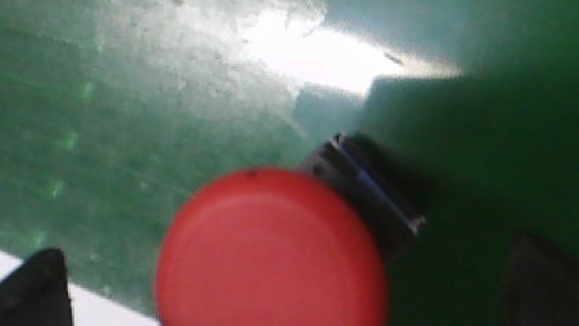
### Find the left/right offset of the red button seen at (271, 281) relative to the tips of the gripper.
Left 4 millimetres.

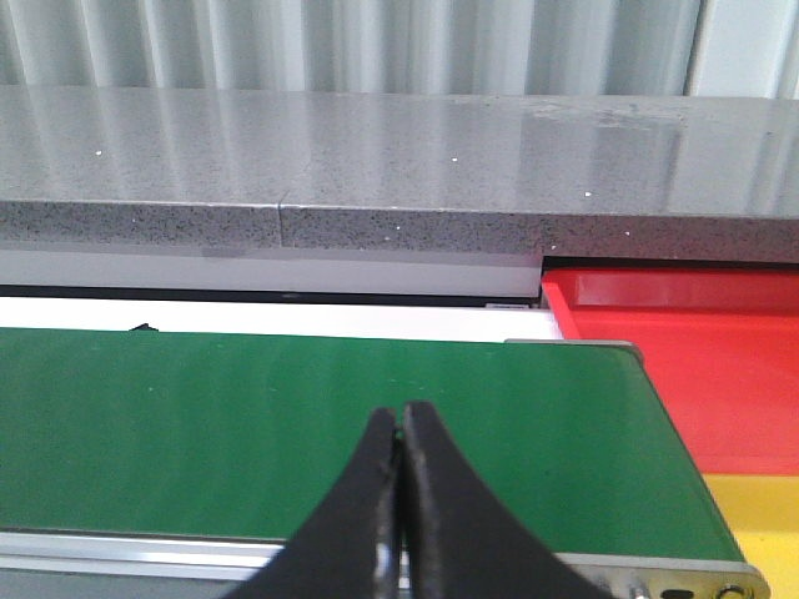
### Find the left/right offset of the yellow tray seen at (758, 506) relative to the tips of the gripper.
Right 182 millimetres.

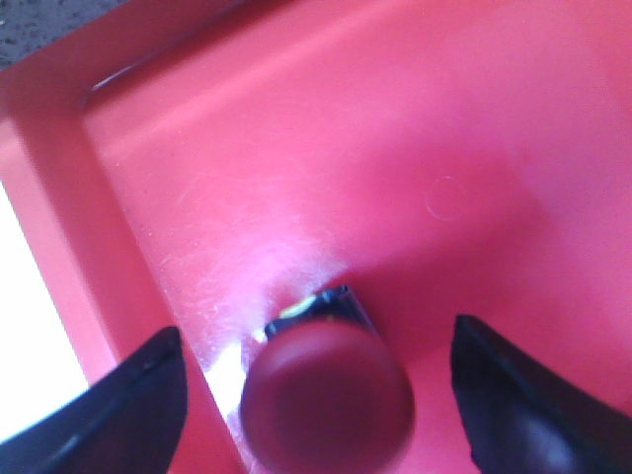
### Find the left/right offset of the red plastic tray seen at (213, 162) relative to the tips of the gripper.
Left 43 millimetres.

